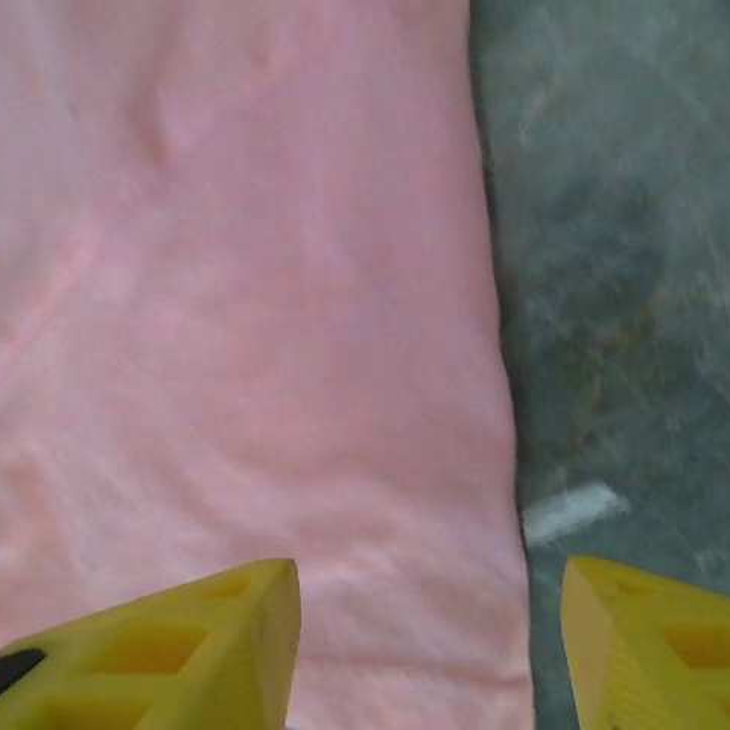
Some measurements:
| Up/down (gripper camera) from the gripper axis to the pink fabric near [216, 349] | Up. |
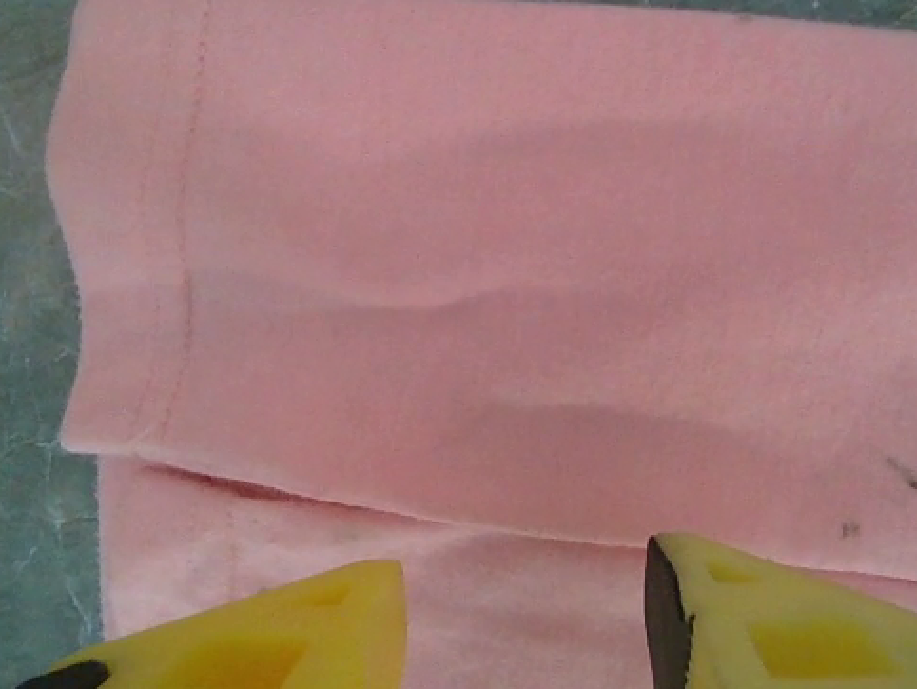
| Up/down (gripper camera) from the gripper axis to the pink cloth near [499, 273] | Up. |
